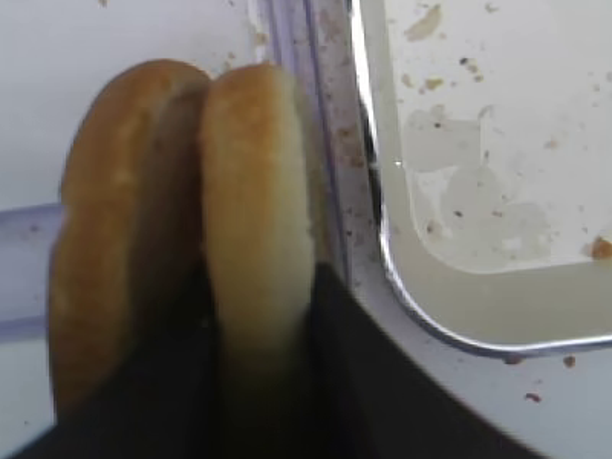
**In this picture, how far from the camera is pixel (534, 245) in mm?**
196 mm

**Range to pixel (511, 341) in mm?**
178 mm

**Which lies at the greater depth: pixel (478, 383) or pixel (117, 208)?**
pixel (478, 383)

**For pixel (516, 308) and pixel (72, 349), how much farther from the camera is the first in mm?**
84 mm

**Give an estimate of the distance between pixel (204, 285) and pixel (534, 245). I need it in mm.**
115 mm

